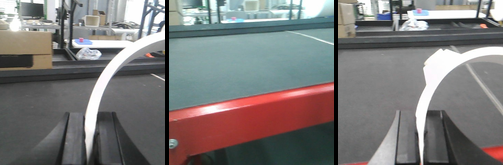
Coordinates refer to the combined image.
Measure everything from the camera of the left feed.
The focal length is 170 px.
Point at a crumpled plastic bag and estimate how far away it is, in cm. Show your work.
Location: (88, 53)
Opposite edges: (76, 53), (101, 53)
Size in the image = 101 − 76 = 25 px
Physical size ≈ 27.7 cm
Depth = focal length × physical size ÷ size in the image = 170 × 27.7 ÷ 25 = 188.4 cm
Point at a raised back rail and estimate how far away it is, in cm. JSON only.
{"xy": [84, 70], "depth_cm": 107.8}
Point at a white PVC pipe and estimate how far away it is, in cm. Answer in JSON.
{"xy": [119, 61], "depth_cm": 12.2}
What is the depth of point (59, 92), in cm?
90.3
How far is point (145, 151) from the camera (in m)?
0.554
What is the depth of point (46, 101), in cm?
80.4
